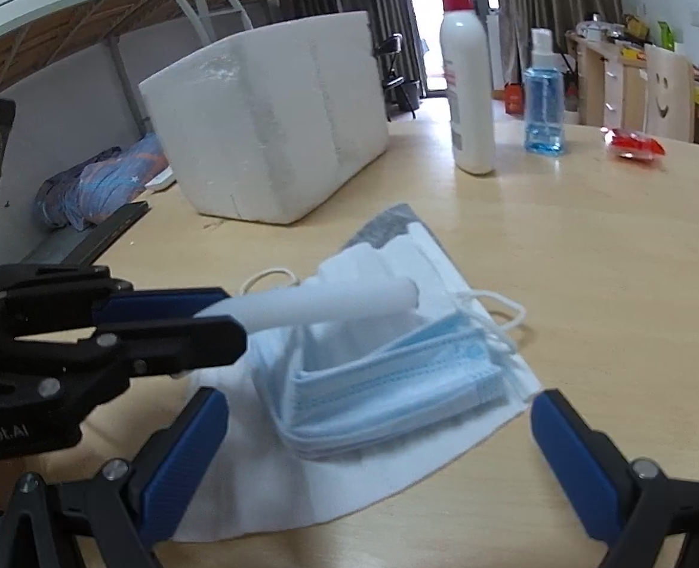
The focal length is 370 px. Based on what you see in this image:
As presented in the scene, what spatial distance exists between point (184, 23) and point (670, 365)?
3441mm

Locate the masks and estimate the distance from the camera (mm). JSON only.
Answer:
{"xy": [396, 381], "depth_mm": 139}

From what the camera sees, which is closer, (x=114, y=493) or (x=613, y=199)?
(x=114, y=493)

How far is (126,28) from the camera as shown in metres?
1.71

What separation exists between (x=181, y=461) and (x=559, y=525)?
0.13 metres

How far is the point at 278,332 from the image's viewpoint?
0.18 m

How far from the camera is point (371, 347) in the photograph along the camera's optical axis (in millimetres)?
160

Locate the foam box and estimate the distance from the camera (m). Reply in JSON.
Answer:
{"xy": [283, 143], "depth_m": 0.259}

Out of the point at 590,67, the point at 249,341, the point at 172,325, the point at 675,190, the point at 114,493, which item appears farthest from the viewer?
the point at 590,67

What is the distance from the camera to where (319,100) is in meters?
0.28

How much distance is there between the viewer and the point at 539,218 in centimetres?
23.4

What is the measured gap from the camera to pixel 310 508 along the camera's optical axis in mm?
124

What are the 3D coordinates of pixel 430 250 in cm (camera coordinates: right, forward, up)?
(4.4, 19.5, 1.8)

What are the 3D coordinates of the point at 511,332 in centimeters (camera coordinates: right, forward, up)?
(8.0, 16.9, -2.4)

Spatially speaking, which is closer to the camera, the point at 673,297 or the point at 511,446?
the point at 511,446

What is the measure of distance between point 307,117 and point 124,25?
2545mm

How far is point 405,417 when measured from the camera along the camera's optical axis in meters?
0.13

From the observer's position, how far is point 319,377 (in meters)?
0.13

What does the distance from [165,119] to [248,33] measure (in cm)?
13.7
